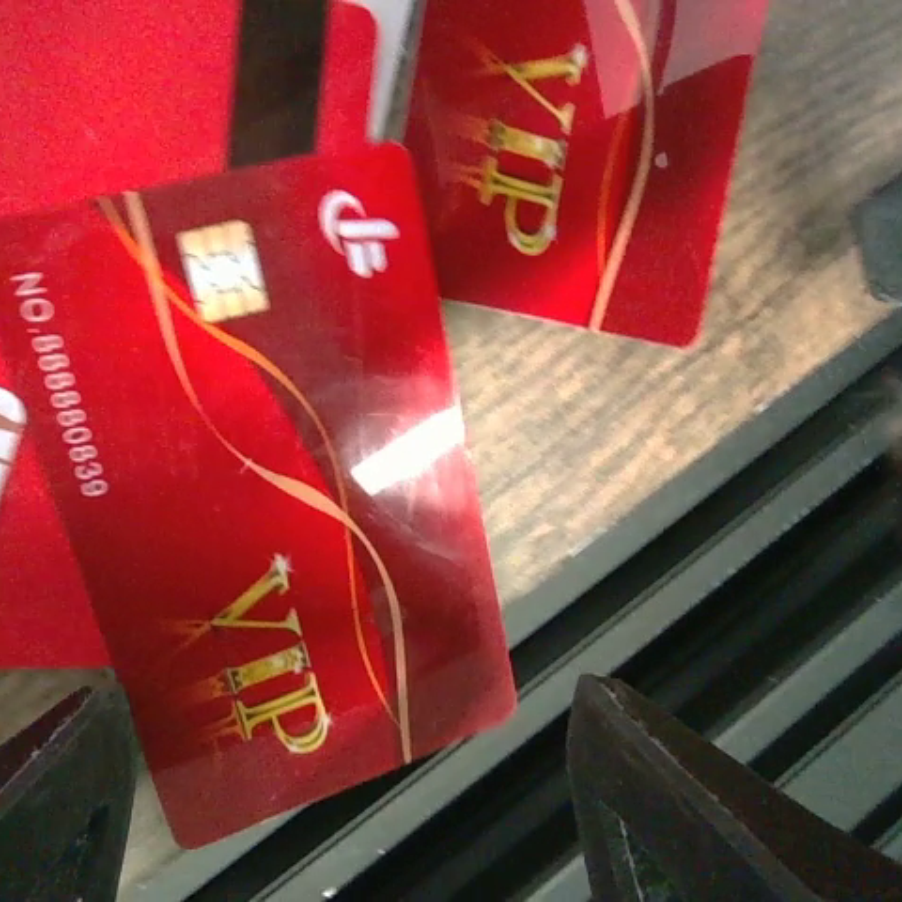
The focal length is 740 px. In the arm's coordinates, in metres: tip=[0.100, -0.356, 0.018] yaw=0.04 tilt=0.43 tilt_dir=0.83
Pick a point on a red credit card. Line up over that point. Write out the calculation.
Red credit card: at (224, 339)
Where the gripper would land: (332, 694)
Offset right in the picture ≈ -0.013 m
Offset up in the picture ≈ 0.050 m
Picture right, in the arm's axes = (cos(yaw), sin(yaw)) = (cos(0.04), sin(0.04)) = (0.999, 0.040)
Picture up, in the arm's axes = (-sin(yaw), cos(yaw)) = (-0.040, 0.999)
Move = offset right × picture right + offset up × picture up = -0.013 × (0.999, 0.040) + 0.050 × (-0.040, 0.999) = (-0.015, 0.049) m
Goal = tip + move = (0.100, -0.356) + (-0.015, 0.049) = (0.085, -0.307) m
Distance to move = √((-0.015)² + 0.049²) = 0.051 m
Already lined up (within 0.02 m)? 0.051 ≥ 0.02, so no
